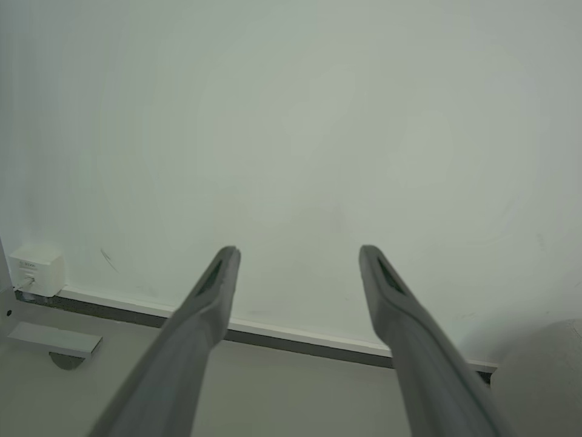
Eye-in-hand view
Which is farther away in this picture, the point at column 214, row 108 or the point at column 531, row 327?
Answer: point at column 531, row 327
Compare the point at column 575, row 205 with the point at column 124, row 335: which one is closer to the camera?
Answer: point at column 575, row 205
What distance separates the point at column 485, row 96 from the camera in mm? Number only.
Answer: 489
